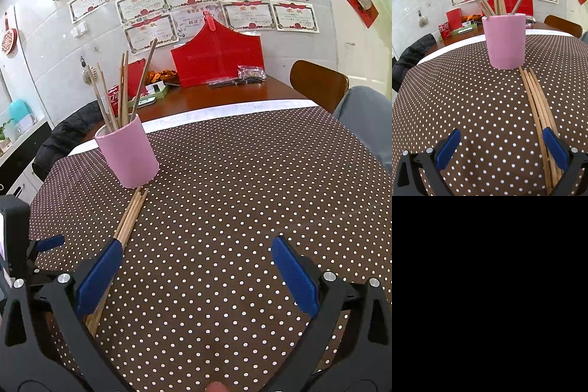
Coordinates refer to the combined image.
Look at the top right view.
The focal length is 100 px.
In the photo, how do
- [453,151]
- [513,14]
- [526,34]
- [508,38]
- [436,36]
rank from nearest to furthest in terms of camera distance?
[453,151] < [513,14] < [508,38] < [526,34] < [436,36]

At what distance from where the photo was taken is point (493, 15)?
15.3 centimetres

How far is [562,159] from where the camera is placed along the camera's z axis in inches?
2.08

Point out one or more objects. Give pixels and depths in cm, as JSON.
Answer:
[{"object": "pink cup", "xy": [505, 42], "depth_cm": 15.0}, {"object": "red Coca-Cola can", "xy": [444, 30], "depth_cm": 48.1}, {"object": "polka-dot tablecloth", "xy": [468, 97], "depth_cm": 16.8}]

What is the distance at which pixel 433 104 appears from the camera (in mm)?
175

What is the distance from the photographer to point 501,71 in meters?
0.195

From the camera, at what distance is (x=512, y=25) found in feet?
0.408

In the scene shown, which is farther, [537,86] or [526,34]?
[526,34]

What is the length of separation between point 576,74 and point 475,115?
225 millimetres

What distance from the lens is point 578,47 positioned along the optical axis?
9.27 inches

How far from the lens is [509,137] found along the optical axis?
116 millimetres

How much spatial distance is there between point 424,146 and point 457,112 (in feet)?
0.279

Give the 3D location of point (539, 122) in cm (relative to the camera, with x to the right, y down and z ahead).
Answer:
(6.5, 3.2, 11.7)

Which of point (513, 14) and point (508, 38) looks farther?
point (508, 38)

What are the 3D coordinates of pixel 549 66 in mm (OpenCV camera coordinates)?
(126, -69, 182)

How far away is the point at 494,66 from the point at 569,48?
280mm

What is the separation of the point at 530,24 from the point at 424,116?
0.728 meters

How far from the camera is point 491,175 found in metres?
0.090
